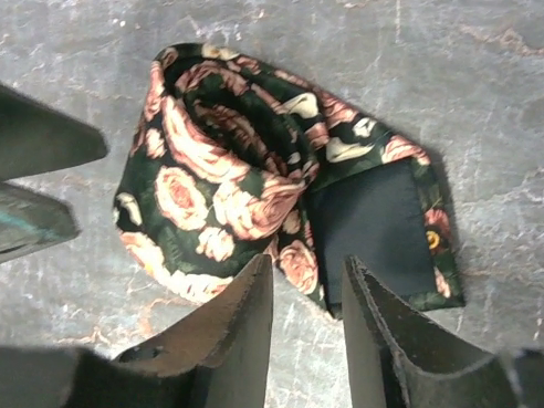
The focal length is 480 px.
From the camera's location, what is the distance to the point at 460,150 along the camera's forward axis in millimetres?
168

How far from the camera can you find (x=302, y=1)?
208 millimetres

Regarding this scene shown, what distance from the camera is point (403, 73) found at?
181 millimetres

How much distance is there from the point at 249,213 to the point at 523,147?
0.313 ft

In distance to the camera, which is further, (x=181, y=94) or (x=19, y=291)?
(x=19, y=291)

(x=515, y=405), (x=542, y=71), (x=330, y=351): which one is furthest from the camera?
(x=330, y=351)

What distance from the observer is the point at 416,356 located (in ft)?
0.228

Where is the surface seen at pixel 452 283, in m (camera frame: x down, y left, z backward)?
(0.029, -0.065, -0.166)

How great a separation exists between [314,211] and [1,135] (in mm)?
140

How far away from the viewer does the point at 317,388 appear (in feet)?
0.671

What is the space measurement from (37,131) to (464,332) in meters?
0.197

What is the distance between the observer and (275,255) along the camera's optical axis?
204 mm

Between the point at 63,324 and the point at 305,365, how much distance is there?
7.34 inches

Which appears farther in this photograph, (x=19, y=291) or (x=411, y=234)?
(x=19, y=291)

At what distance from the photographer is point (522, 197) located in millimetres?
155

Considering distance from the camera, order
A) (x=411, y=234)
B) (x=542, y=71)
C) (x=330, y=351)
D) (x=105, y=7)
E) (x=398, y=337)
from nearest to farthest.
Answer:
1. (x=398, y=337)
2. (x=542, y=71)
3. (x=411, y=234)
4. (x=330, y=351)
5. (x=105, y=7)

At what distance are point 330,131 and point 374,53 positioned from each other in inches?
1.38

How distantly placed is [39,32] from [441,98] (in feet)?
0.927

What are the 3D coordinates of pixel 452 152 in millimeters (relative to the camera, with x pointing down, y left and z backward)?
(-19, -66, -169)

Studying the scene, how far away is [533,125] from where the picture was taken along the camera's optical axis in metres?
0.153

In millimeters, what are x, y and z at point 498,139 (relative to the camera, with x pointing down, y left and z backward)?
(-22, -79, -160)

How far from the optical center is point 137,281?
27.5 centimetres

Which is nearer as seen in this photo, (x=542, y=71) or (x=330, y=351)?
(x=542, y=71)
